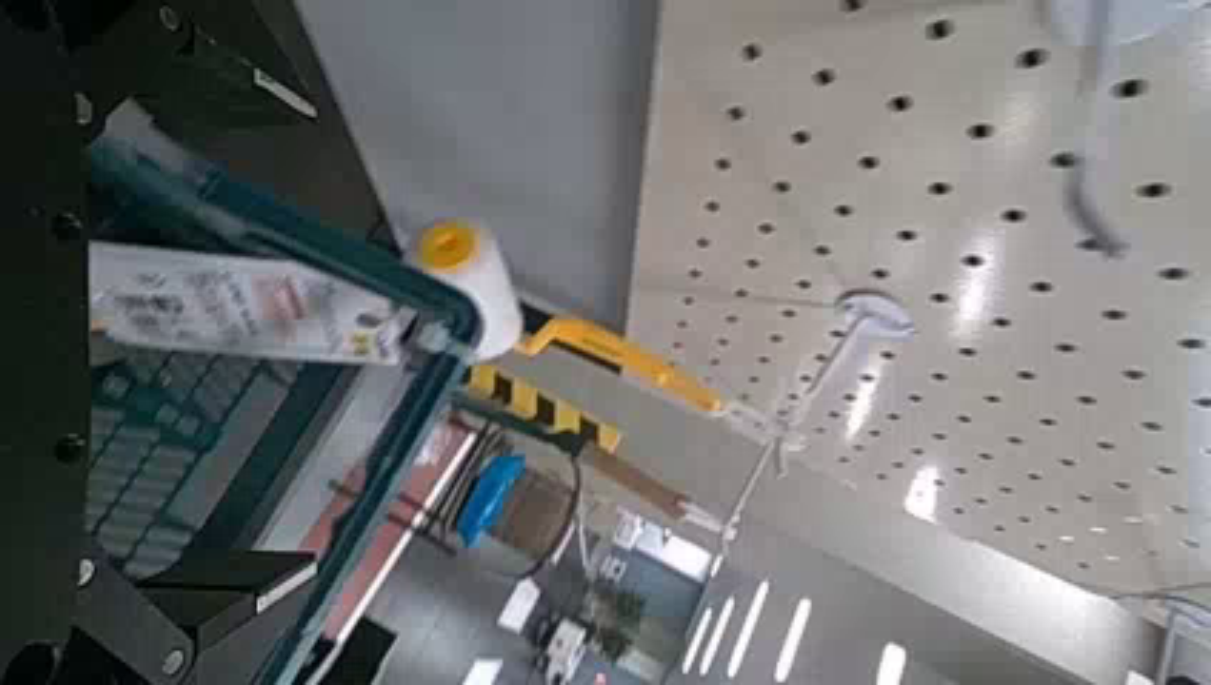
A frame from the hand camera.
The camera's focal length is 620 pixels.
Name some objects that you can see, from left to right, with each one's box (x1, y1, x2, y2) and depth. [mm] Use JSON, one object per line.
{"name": "white perforated metal panel", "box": [628, 0, 1211, 591], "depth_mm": 311}
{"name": "white pegboard hook", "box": [837, 291, 914, 340], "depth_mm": 316}

